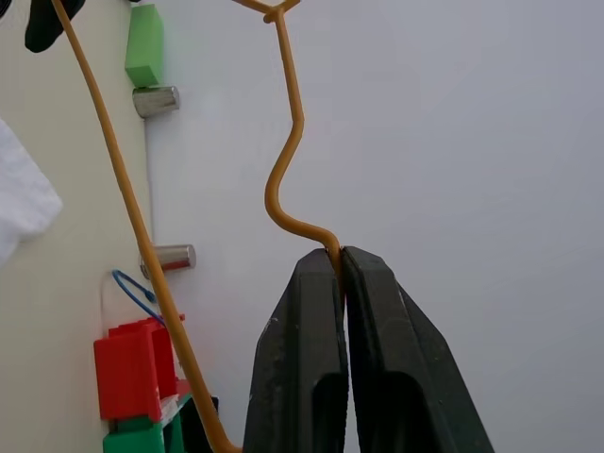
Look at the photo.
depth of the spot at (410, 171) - 0.711 meters
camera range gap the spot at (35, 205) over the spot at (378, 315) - 0.318 meters
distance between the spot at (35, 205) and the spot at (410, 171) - 0.594 meters
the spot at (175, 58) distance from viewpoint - 0.803 meters
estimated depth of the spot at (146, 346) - 0.477 meters
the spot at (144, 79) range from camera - 0.755 meters
